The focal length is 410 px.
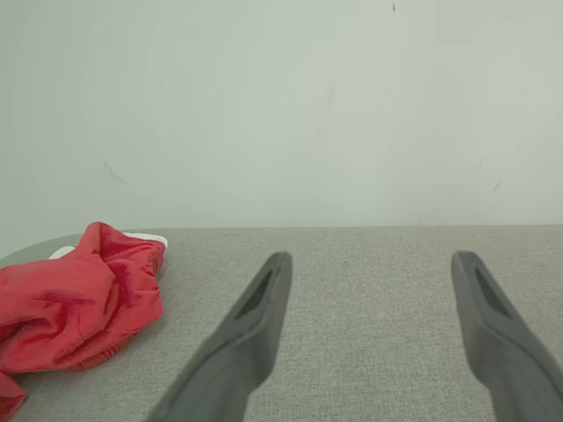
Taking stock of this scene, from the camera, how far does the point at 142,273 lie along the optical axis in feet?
0.998

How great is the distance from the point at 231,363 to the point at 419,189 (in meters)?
0.553

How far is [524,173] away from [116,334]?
0.563 meters

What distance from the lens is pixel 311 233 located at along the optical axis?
43.8 centimetres

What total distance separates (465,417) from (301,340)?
113 mm

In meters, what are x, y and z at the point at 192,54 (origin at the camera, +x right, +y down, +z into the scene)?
(-0.111, -0.200, 0.551)

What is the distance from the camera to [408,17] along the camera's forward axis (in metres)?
0.502

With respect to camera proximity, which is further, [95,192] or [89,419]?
[95,192]

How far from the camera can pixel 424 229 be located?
0.429m

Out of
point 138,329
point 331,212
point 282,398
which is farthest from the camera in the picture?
point 331,212

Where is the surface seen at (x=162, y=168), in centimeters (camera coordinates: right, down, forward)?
(-16.3, -6.0, 61.0)

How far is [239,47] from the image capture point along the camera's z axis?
54.1 cm

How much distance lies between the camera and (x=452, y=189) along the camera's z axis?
57.8 cm

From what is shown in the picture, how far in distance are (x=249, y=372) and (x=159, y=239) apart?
1.046 ft

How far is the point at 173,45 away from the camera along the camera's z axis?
55.0cm

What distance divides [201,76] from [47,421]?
0.432 meters

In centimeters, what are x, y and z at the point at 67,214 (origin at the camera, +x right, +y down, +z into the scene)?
(-30.5, 0.6, 65.0)

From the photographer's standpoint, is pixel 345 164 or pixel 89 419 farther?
pixel 345 164

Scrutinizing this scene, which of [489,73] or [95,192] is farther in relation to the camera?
[95,192]

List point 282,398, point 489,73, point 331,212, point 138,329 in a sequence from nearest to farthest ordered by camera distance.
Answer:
point 282,398, point 138,329, point 489,73, point 331,212

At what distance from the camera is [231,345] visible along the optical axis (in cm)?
7.9

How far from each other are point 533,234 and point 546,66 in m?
0.264

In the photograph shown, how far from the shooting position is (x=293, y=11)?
51.8cm
